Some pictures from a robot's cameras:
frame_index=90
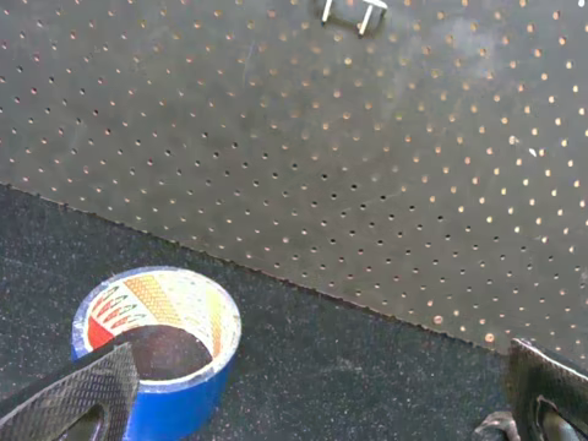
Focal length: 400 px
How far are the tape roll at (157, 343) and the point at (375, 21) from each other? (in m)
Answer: 0.270 metres
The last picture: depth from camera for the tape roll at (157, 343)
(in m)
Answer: 0.275 metres
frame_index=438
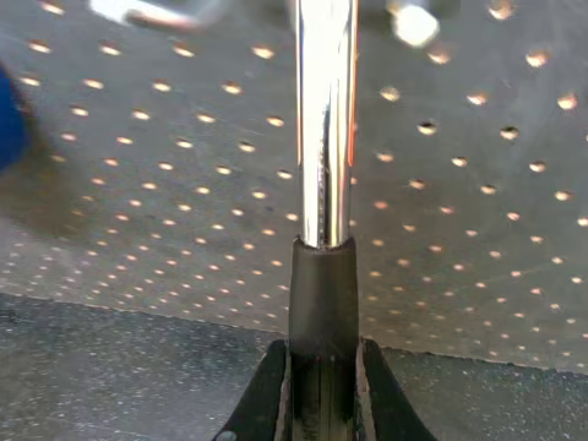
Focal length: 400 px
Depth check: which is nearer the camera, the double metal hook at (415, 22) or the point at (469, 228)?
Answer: the double metal hook at (415, 22)
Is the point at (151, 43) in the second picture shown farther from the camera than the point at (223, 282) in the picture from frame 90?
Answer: nope
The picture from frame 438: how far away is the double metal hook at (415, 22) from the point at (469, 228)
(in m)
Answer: 0.090 metres
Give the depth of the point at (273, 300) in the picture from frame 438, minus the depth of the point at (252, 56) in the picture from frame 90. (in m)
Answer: -0.049 metres
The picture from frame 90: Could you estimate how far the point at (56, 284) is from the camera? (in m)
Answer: 0.293 metres
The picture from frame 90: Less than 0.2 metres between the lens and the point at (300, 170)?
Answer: nope
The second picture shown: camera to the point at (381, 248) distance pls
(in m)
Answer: 0.189 metres
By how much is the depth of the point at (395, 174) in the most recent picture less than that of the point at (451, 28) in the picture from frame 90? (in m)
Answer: 0.125 metres
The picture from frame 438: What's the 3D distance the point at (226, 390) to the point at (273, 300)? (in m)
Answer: 0.075 metres
